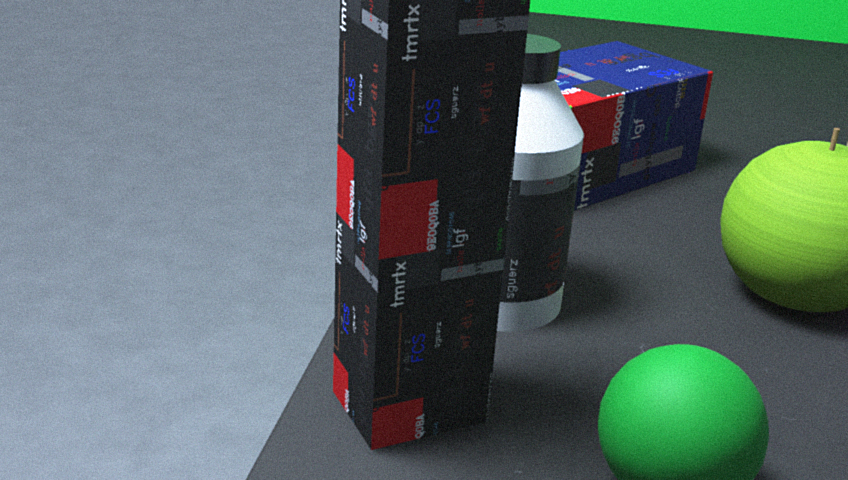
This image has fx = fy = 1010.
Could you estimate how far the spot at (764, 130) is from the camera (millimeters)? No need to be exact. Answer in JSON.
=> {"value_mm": 715}
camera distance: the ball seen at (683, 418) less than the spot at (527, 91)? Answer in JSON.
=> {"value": true}
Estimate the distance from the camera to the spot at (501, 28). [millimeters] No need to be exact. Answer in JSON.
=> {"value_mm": 318}
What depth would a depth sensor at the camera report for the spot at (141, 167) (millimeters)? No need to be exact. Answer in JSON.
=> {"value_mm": 2417}
